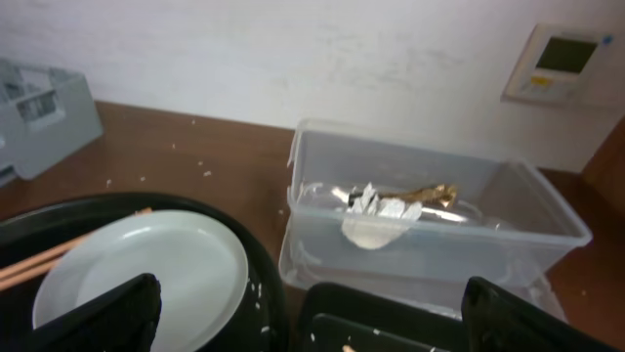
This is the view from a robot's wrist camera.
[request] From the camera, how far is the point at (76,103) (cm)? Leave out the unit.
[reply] 49.8
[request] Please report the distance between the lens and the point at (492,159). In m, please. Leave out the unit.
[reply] 0.472
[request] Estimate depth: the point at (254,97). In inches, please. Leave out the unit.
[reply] 25.2
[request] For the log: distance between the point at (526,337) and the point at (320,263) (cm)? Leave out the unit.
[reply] 31.5
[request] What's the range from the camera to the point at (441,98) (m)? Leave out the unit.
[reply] 0.609
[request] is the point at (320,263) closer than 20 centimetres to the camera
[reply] no
